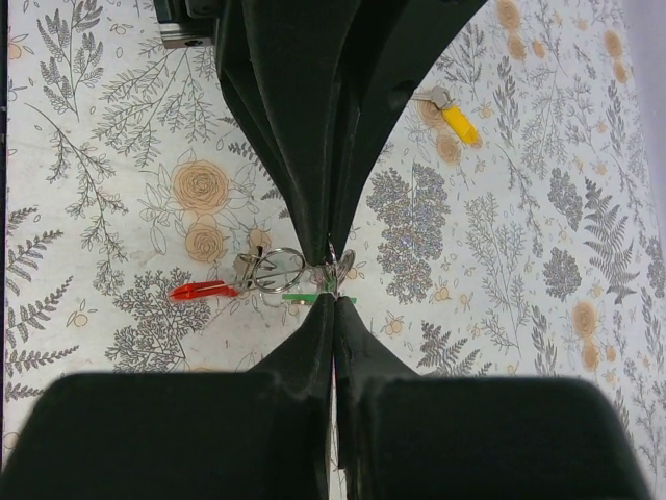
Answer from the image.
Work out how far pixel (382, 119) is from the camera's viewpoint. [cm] Relative to the camera, pixel (382, 119) sits at a depth of 11.4 centimeters.
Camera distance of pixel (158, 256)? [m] Relative to the camera, pixel (158, 256) sits at a depth of 0.274 meters.
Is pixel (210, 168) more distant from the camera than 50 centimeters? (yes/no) no
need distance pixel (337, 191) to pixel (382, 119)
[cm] The 3D distance between pixel (337, 191) and pixel (382, 119) comes to 2.8 centimeters.
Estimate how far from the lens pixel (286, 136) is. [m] In this image, the depth of pixel (286, 136) is roughly 0.106 meters.
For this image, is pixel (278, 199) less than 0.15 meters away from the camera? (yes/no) no
